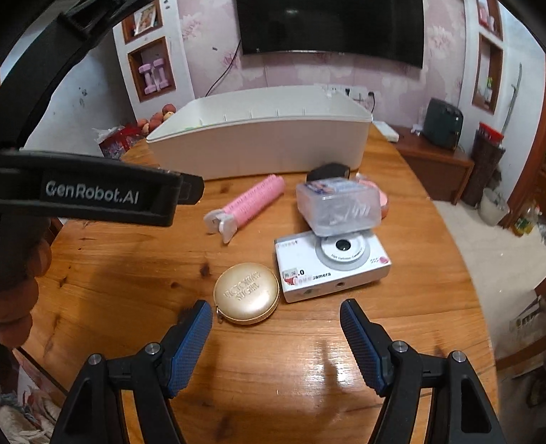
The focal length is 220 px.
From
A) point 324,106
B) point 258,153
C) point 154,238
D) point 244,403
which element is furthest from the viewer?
point 324,106

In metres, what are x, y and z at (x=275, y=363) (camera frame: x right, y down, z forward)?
(0.002, 0.099, 0.133)

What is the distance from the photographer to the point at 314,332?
148 millimetres

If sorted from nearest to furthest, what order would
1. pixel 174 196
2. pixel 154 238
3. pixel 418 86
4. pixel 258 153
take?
1. pixel 174 196
2. pixel 154 238
3. pixel 258 153
4. pixel 418 86

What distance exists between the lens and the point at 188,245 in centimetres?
22.1

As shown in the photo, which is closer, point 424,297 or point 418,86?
point 424,297

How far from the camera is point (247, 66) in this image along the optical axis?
3.472ft

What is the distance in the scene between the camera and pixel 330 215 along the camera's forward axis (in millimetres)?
163

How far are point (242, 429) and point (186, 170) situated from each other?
0.991ft

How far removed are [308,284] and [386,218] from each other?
0.135 m

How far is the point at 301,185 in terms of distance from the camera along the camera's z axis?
222 mm

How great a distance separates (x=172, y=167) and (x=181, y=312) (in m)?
0.204

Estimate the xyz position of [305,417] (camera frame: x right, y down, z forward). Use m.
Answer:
(0.021, 0.127, 0.101)

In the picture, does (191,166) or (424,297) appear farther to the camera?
(191,166)

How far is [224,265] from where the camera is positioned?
0.199m

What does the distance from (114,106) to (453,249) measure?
9.861 feet

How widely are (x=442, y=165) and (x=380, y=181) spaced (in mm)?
1126

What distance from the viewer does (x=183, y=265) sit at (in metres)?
0.203

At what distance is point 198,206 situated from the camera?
10.56 inches

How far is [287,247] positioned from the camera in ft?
0.599

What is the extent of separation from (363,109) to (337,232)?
20.8 centimetres

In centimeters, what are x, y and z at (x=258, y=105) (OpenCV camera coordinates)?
(-3.1, -25.3, 43.1)

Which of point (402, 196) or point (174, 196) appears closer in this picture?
point (174, 196)
